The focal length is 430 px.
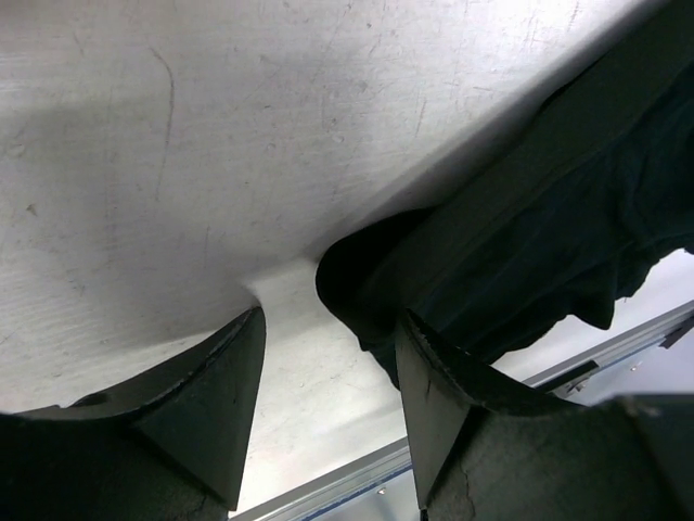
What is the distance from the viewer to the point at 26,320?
109 mm

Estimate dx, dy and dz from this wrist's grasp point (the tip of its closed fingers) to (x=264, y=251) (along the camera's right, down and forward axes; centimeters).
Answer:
(-2.0, -2.1, -1.8)

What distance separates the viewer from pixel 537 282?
0.698ft

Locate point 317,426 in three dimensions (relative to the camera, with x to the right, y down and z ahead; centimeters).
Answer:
(-1.6, 9.3, 24.6)

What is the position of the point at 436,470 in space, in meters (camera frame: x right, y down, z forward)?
(0.018, 0.040, 0.083)

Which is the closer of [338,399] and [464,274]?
[464,274]

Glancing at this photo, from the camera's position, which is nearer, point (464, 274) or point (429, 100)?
point (429, 100)

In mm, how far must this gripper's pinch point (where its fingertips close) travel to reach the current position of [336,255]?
21

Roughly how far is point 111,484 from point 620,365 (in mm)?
677

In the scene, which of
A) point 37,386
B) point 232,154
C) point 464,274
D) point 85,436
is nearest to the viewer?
point 85,436

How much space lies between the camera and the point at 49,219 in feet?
0.309

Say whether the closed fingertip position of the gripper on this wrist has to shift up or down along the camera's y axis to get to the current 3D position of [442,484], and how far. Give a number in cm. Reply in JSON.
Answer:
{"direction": "down", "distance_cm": 2.3}

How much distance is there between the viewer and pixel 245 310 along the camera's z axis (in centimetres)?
13.9

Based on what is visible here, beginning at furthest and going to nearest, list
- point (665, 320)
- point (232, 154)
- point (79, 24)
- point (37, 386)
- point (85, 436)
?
point (665, 320) → point (37, 386) → point (232, 154) → point (79, 24) → point (85, 436)

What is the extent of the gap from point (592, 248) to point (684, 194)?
0.051 metres

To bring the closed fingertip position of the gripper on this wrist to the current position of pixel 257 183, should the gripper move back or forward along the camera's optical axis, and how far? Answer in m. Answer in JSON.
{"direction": "back", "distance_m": 0.036}

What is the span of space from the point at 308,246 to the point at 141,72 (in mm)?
70

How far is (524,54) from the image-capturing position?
12.4 cm

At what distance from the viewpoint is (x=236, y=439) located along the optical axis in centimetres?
11.2

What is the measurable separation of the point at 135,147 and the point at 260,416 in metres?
0.150

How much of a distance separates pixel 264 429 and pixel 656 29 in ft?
0.745

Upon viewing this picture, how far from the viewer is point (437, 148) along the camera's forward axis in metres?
0.134

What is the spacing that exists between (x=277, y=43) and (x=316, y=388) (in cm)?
16.2

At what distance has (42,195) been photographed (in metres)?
0.090

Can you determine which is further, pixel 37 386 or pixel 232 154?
pixel 37 386

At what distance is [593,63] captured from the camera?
13.7 centimetres

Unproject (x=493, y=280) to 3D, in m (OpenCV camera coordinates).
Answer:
(0.065, 0.007, 0.184)
